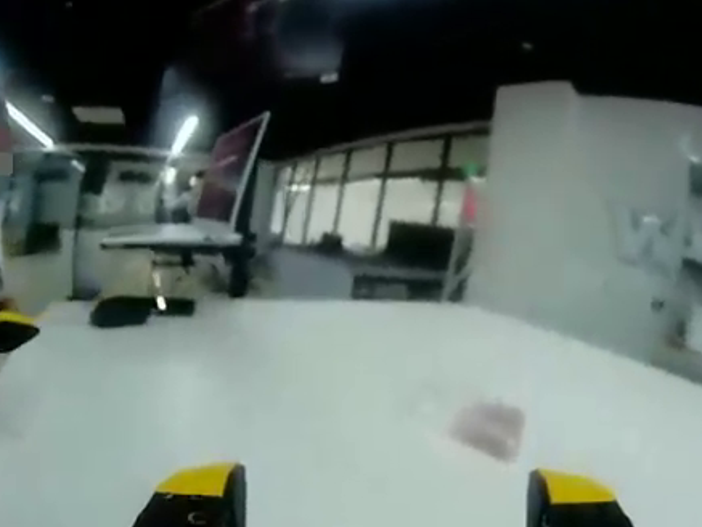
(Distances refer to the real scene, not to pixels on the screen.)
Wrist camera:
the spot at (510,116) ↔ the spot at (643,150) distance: 117.1 cm
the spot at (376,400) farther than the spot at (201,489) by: 26.3 cm
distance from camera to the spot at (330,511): 17.2 cm
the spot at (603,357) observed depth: 67.5 cm
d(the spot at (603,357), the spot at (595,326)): 156.9 cm
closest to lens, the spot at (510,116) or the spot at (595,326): the spot at (595,326)
